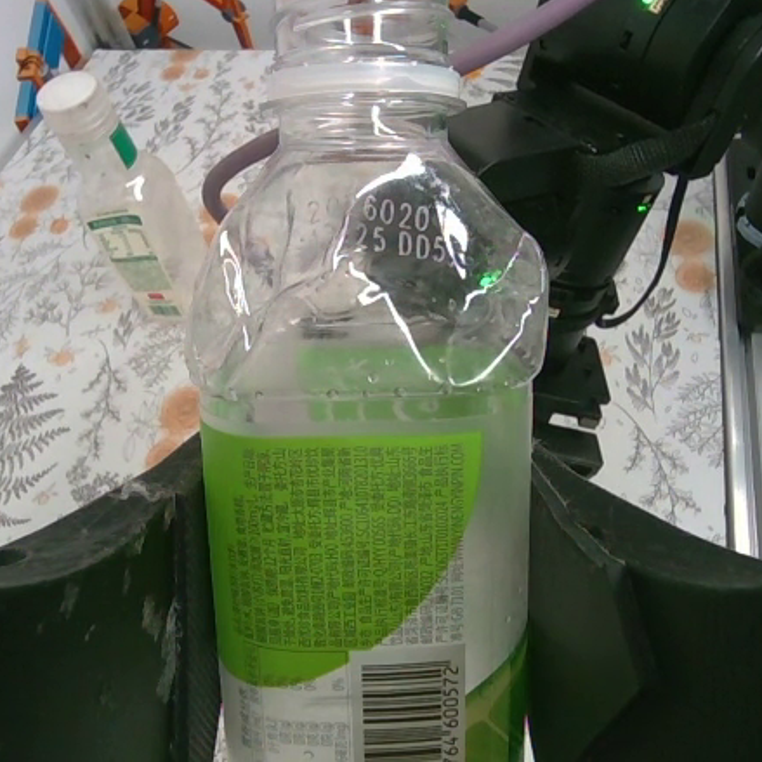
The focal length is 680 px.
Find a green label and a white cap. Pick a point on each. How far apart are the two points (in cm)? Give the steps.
Green label: at (337, 532), depth ≈ 9.4 cm
White cap: at (75, 103), depth ≈ 40.4 cm
Gap across the image ≈ 24.1 cm
Depth gap = 40.4 - 9.4 = 31.0 cm
Total distance = sqrt(gap across the image^2 + depth gap^2) = sqrt(24.1^2 + 31.0^2) = 39.3 cm
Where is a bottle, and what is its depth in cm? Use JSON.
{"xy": [372, 302], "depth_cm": 9.3}
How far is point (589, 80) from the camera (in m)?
0.253
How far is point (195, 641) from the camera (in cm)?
10.5
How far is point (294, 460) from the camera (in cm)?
9.3
